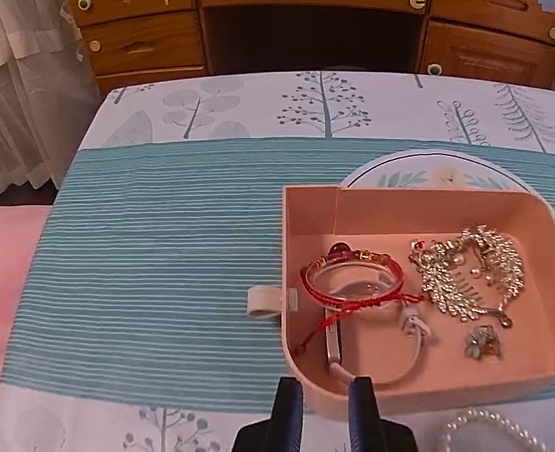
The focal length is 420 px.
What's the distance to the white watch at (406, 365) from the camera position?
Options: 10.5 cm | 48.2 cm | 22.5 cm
22.5 cm
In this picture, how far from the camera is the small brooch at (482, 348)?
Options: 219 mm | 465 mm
219 mm
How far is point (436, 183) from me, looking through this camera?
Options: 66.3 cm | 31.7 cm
31.7 cm
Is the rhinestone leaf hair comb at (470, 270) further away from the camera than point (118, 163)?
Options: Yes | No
No
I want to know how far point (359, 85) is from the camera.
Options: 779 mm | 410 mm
410 mm
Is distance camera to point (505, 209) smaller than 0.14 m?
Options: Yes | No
No
